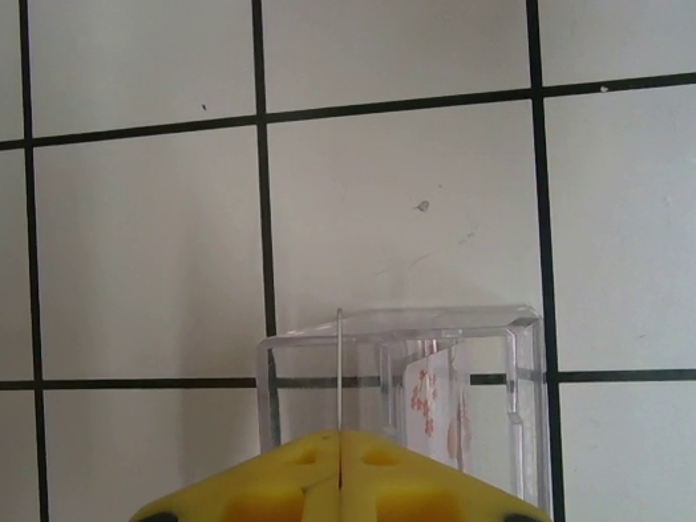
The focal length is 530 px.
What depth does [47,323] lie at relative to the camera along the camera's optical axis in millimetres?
209

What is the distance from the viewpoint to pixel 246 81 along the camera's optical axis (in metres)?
0.20

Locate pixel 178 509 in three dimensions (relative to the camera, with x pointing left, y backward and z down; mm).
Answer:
(21, -64, 31)

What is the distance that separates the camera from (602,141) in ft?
0.60

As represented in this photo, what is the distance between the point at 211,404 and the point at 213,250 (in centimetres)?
5.9

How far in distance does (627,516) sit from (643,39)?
163mm

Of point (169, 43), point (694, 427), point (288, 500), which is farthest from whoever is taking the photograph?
point (169, 43)

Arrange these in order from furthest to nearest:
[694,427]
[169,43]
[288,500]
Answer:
[169,43], [694,427], [288,500]

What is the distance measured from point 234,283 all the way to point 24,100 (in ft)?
0.39

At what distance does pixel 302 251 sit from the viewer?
7.73 inches

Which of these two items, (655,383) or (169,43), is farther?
(169,43)

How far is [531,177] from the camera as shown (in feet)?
0.61

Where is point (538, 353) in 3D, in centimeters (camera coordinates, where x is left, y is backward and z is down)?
(-6.6, -18.5, 3.2)

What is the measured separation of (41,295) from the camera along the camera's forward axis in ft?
0.69

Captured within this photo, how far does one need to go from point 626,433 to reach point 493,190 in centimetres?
9.5

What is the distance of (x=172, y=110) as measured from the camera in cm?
20.4

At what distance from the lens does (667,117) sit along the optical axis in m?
0.18

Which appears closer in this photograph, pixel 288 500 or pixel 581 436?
pixel 288 500

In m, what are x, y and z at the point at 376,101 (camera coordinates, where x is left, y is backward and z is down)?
(-0.010, -0.194, -0.058)

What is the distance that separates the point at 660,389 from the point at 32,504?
0.24 metres

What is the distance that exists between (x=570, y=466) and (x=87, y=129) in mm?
223

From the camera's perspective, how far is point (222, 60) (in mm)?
201
